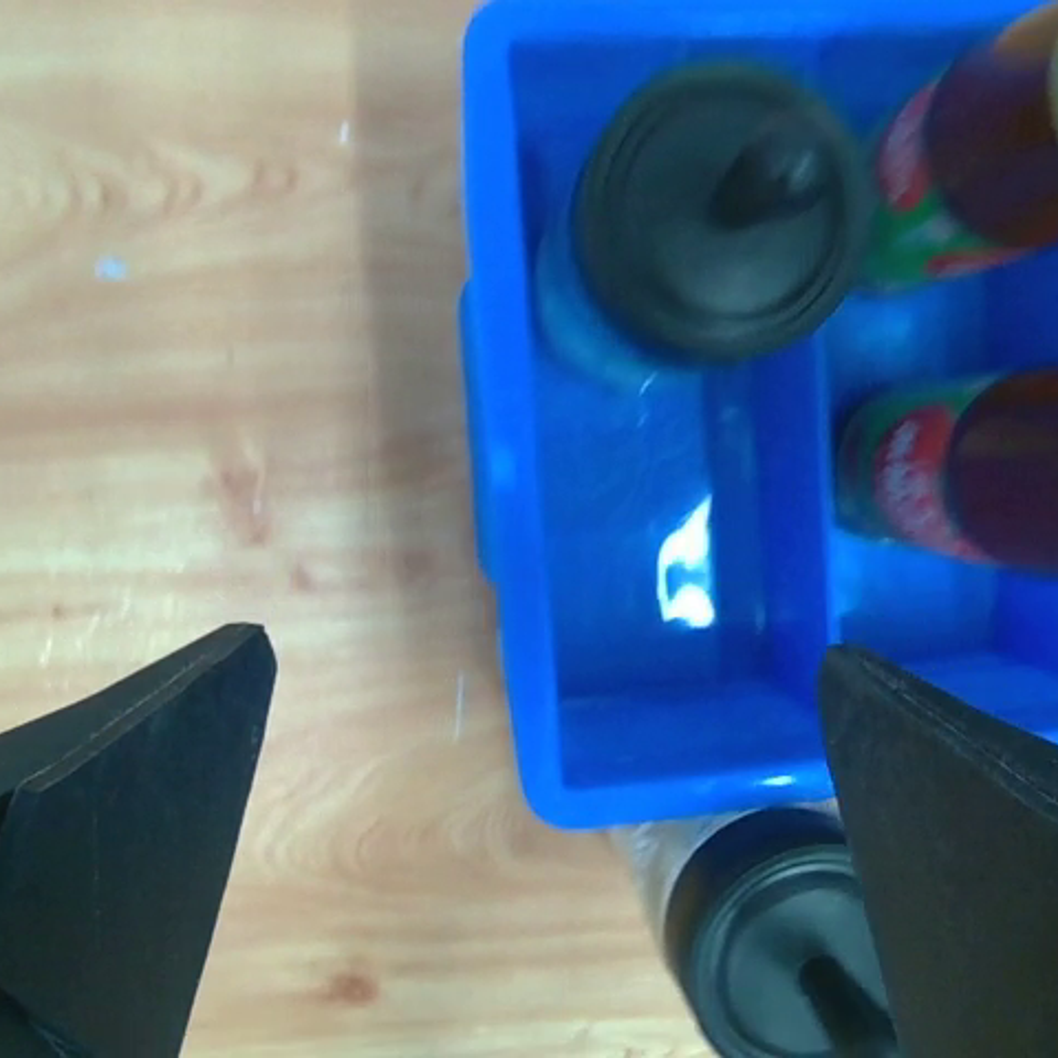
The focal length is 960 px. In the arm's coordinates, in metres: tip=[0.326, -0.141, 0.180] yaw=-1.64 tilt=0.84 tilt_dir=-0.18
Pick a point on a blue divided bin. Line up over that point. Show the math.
Blue divided bin: pixel (679, 578)
Going straight down, the gripper lands at: (502, 603)
Error right in the image ≈ 0.065 m
Error up in the image ≈ 0.000 m
Image right, in the arm's axes = (cos(yaw), sin(yaw)) = (cos(-1.64), sin(-1.64)) = (-0.069, -0.998)
Image up, in the arm's axes = (-sin(yaw), cos(yaw)) = (0.998, -0.069)
Move = error right × image right + error up × image up = 0.065 × (-0.069, -0.998) + 0.000 × (0.998, -0.069) = (-0.004, -0.065) m
Goal = tip + move = (0.326, -0.141) + (-0.004, -0.065) = (0.322, -0.206) m
Distance to move = √((-0.004)² + (-0.065)²) = 0.065 m
Already lined up (within 0.02 m)? 0.065 ≥ 0.02, so no
